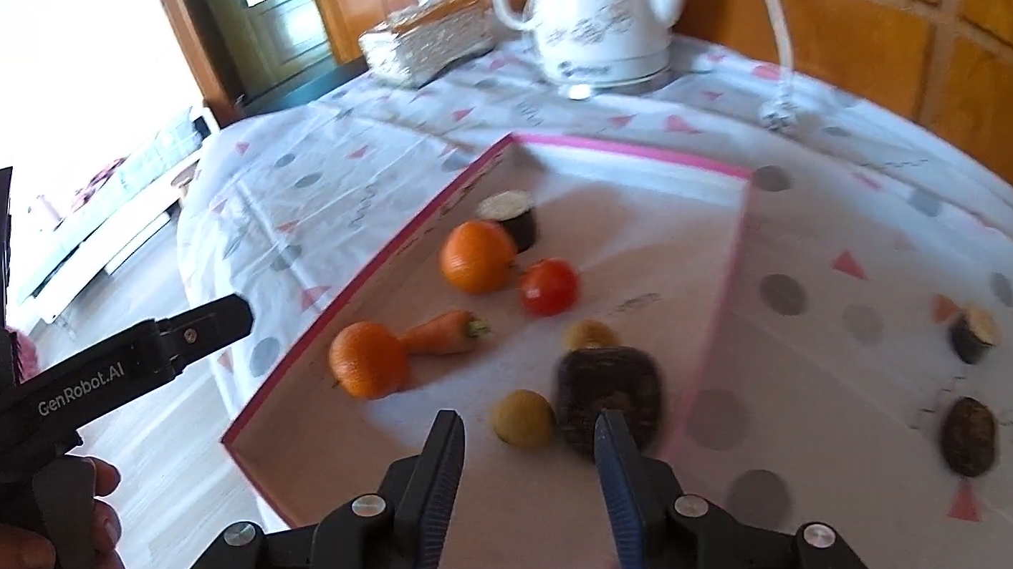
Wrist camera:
Before I pick it up, is the yellow-brown round fruit located at (520, 417) wider than 2 inches?
No
What would you say the width of the tomato is (inches)?
1.2 inches or so.
farther from camera: the tomato or the pink-rimmed shallow box?
The pink-rimmed shallow box is more distant.
what is distance between the yellow-brown round fruit located at (520, 417) and the tomato located at (547, 288)
I need it in inches.
2.8 inches or so.
